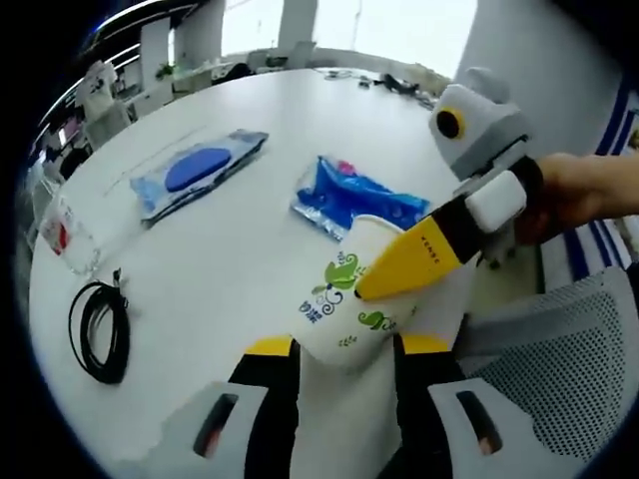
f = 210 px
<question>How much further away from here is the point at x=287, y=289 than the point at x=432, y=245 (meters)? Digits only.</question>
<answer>0.082</answer>
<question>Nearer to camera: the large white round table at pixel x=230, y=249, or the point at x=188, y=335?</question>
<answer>point at x=188, y=335</answer>
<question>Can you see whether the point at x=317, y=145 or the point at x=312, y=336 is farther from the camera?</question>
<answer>point at x=317, y=145</answer>
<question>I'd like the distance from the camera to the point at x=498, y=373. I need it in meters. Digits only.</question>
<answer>0.115</answer>
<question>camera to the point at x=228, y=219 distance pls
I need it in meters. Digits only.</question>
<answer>0.203</answer>
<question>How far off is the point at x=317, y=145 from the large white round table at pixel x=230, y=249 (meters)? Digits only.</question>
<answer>0.227</answer>
